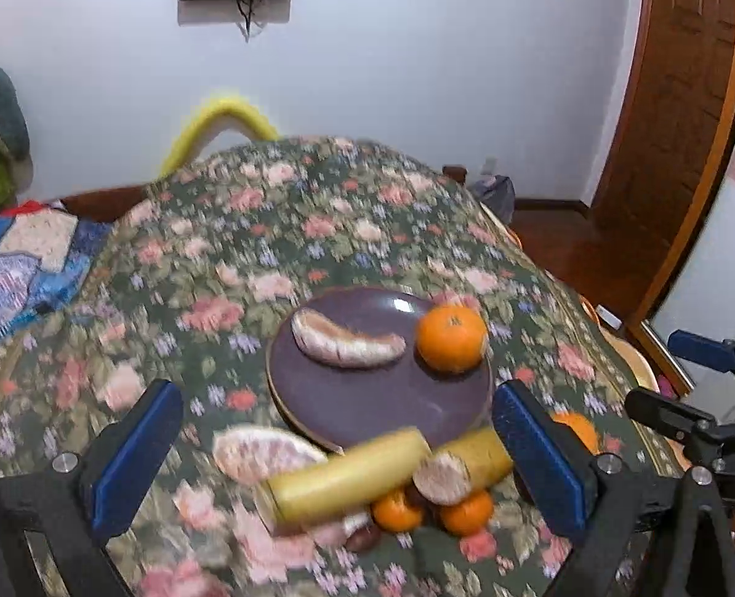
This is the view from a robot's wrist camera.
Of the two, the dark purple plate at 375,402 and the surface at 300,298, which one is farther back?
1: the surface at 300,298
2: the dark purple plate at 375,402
1: the surface at 300,298

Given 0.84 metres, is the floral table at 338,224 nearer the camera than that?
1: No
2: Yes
2: Yes

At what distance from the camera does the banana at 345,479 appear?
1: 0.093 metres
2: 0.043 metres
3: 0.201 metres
3: 0.201 metres

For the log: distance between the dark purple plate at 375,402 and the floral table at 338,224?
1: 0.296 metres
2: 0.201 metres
1: 0.296 metres

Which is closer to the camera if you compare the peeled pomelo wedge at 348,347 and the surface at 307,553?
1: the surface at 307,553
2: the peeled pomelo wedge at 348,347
1: the surface at 307,553

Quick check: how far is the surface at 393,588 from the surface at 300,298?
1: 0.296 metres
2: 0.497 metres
1: 0.296 metres

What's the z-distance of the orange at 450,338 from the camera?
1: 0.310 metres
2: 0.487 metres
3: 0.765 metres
1: 0.310 metres

